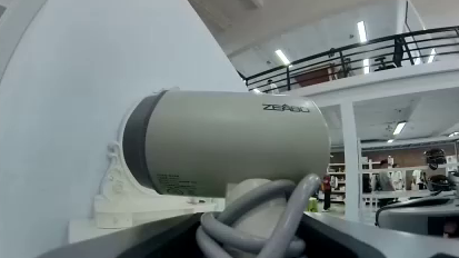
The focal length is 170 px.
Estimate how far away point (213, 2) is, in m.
4.100
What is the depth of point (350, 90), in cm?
268.6
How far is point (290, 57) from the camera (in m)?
5.477
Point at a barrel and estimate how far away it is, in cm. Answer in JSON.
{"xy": [227, 141], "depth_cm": 9.5}
